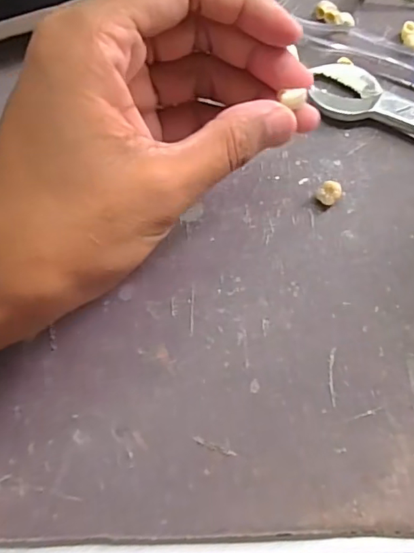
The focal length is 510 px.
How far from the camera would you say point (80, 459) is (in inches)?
8.19

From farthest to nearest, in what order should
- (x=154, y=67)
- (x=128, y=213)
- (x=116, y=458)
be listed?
(x=116, y=458)
(x=154, y=67)
(x=128, y=213)

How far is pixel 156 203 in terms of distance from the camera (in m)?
0.161

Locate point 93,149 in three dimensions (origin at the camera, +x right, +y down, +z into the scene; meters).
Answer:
(-0.033, -0.038, 0.154)

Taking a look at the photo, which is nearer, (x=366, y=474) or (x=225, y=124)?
(x=225, y=124)

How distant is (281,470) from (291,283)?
7.1 cm

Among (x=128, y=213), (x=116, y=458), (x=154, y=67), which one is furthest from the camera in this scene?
(x=116, y=458)

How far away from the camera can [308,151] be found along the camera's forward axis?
230mm

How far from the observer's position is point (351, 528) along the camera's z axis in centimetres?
19.3

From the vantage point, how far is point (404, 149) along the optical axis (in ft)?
0.741

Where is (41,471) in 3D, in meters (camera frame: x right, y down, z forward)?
(-0.059, 0.069, 0.208)

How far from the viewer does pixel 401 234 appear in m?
0.216

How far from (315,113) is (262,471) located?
136 millimetres

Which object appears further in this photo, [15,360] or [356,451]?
[15,360]

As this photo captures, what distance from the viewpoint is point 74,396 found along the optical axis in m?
0.215

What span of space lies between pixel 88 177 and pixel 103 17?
48 mm

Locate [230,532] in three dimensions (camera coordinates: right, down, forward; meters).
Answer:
(0.010, 0.089, 0.196)

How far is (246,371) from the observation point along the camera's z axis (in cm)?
21.0

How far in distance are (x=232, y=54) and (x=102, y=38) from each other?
52mm

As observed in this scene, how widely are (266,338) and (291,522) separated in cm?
6.5

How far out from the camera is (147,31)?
0.156m

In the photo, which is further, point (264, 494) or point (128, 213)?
point (264, 494)

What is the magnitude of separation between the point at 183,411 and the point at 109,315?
1.92 inches
